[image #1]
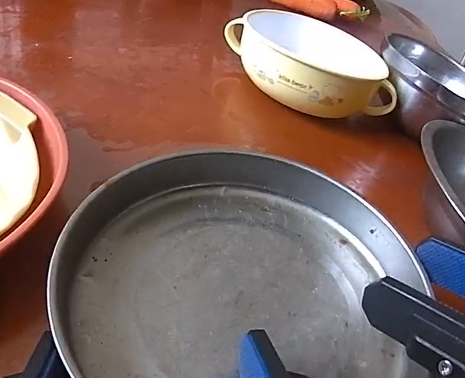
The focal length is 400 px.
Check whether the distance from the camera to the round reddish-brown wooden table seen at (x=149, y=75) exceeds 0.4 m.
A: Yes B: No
B
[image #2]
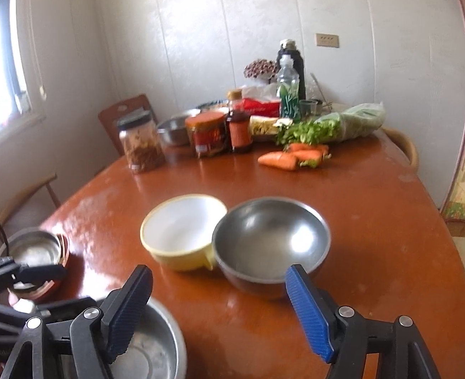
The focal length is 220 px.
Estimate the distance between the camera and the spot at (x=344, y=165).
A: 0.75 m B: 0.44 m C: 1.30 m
B
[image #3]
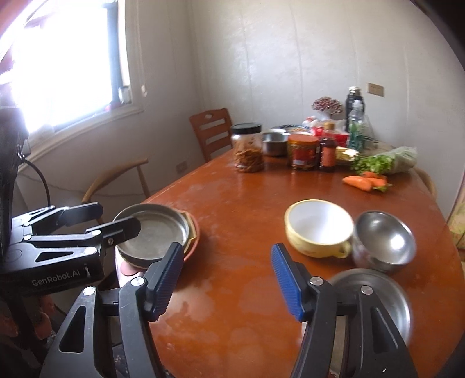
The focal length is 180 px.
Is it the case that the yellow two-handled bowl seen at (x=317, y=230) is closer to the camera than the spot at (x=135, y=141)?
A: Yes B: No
A
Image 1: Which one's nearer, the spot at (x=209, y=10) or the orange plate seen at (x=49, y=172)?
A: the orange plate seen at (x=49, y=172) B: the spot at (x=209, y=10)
A
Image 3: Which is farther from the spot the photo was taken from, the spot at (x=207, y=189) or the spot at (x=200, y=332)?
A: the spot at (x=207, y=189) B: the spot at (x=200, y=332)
A
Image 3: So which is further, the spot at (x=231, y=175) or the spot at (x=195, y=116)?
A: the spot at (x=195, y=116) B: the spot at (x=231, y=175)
A
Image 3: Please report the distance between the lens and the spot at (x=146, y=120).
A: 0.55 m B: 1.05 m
B
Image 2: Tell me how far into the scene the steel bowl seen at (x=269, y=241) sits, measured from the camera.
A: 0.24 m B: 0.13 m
A
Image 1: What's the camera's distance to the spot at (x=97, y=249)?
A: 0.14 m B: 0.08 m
A
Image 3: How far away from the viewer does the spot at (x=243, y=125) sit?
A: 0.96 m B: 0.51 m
B
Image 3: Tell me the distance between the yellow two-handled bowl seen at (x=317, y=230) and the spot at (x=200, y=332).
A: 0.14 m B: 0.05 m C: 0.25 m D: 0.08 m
C
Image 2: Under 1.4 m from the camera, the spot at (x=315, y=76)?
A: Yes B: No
A
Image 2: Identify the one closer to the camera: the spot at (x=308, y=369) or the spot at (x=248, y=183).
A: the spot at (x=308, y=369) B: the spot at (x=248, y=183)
A
